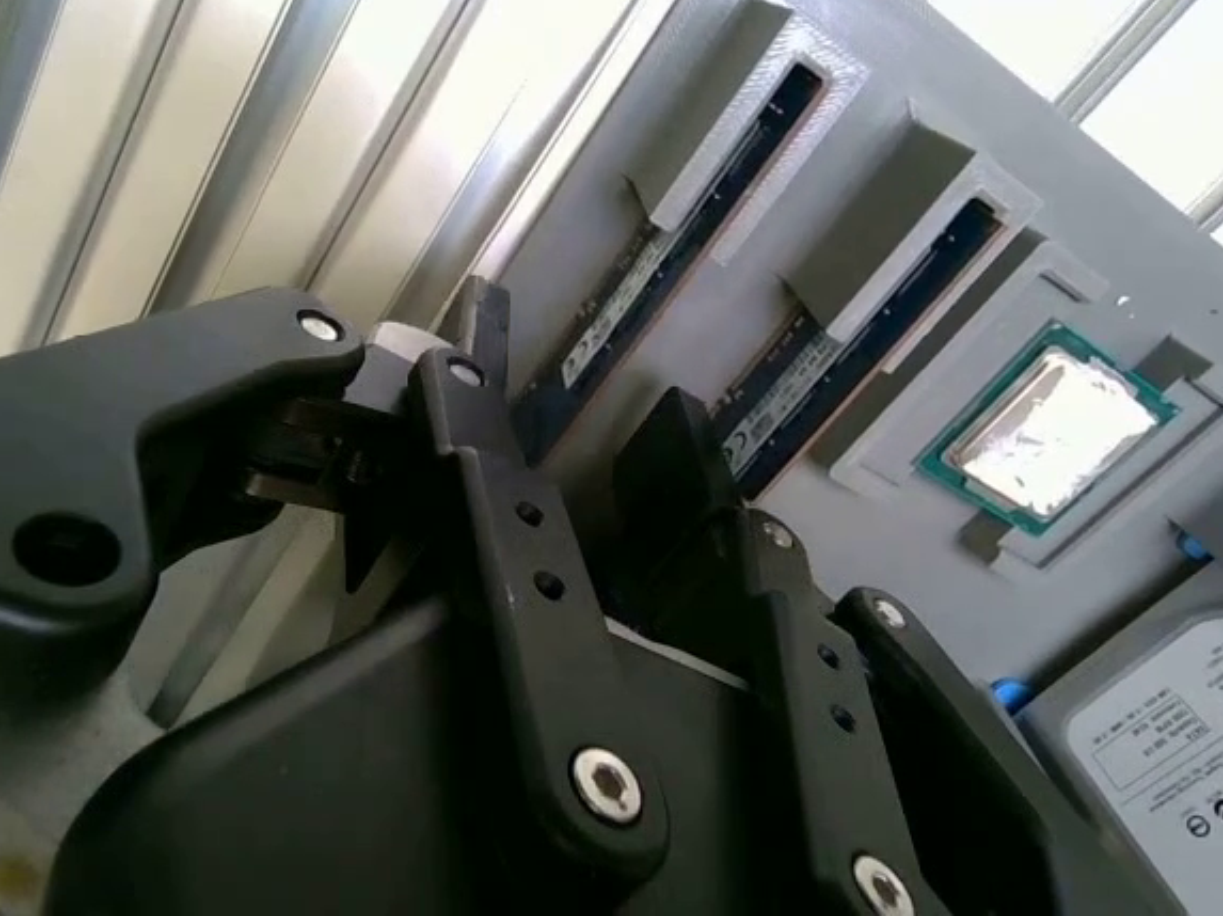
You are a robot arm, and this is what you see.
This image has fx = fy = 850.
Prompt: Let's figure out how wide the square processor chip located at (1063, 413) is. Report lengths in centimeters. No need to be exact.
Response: 4 cm.

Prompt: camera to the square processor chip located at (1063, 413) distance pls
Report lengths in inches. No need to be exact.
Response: 6 in.

